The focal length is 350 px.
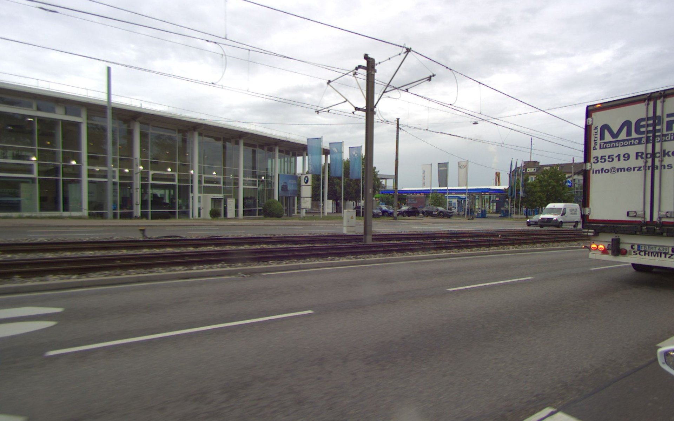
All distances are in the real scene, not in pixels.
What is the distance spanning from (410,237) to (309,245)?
282 inches

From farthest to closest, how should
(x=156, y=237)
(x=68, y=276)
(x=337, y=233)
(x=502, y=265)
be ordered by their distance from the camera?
(x=337, y=233) → (x=156, y=237) → (x=502, y=265) → (x=68, y=276)

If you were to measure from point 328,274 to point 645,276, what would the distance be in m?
7.91

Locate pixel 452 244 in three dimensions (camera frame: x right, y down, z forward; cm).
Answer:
(464, 124, 1419)

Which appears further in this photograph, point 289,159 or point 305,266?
point 289,159

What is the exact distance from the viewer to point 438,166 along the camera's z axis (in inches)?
2081

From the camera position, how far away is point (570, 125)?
26.5 feet

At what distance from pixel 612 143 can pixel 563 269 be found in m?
3.97

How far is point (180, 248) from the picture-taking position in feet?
36.6

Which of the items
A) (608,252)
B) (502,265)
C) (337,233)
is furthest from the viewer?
(337,233)

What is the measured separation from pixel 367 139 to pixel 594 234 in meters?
8.84

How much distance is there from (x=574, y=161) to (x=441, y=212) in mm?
43223

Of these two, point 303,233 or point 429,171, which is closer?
point 303,233

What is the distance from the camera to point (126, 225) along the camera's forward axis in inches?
851

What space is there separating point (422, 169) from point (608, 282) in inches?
1947

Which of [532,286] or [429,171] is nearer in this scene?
[532,286]

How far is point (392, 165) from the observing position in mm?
40376

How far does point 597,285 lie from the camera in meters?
7.45

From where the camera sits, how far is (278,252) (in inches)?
434

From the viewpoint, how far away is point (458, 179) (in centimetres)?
5035

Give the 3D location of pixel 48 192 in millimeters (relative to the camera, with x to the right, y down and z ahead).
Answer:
(-20964, -1418, 24925)

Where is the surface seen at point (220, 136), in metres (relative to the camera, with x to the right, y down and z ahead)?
(-12.81, -7.93, 37.30)

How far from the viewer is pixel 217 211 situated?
3211cm
